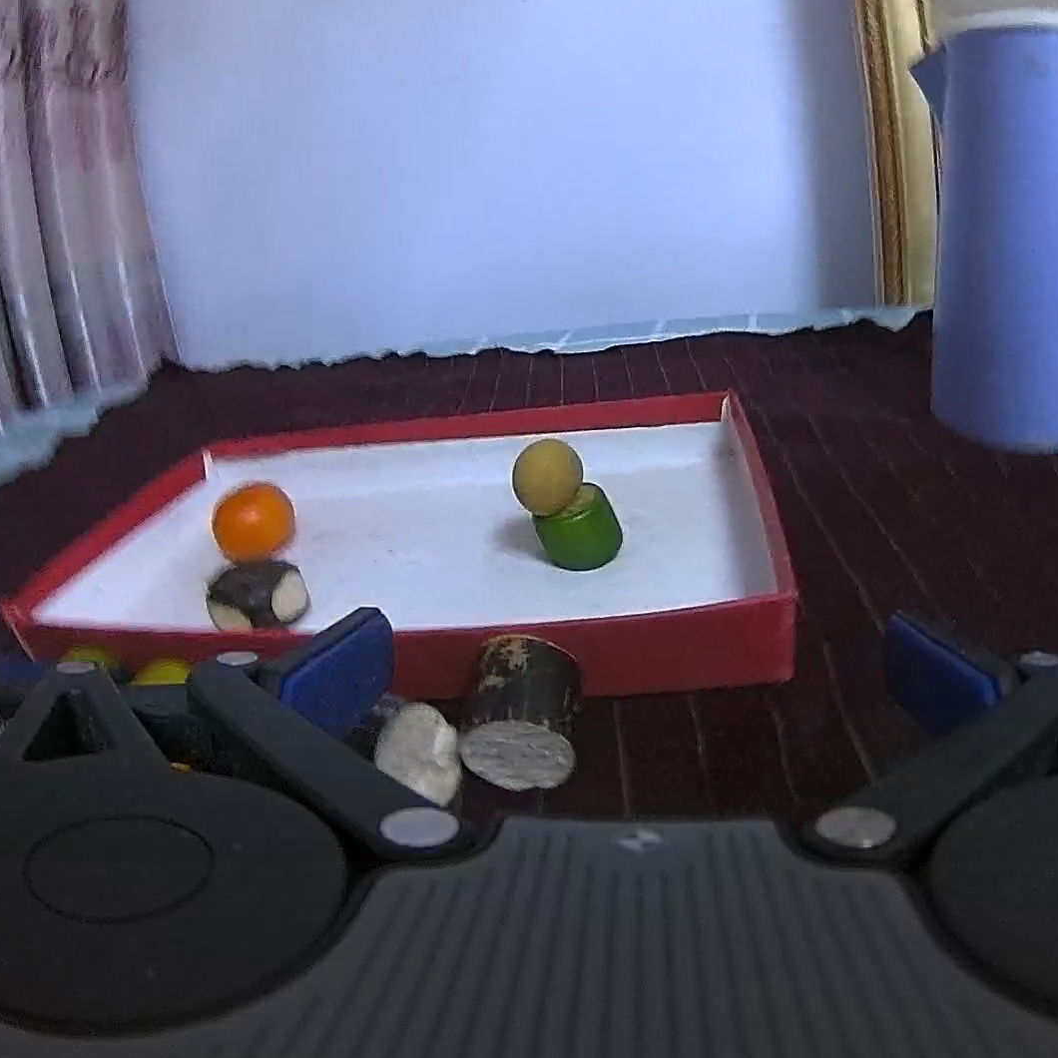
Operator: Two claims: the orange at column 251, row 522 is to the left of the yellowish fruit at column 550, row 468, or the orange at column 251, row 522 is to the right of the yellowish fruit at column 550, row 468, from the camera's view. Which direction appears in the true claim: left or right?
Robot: Left
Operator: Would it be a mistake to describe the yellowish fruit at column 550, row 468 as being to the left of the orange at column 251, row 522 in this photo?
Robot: Yes
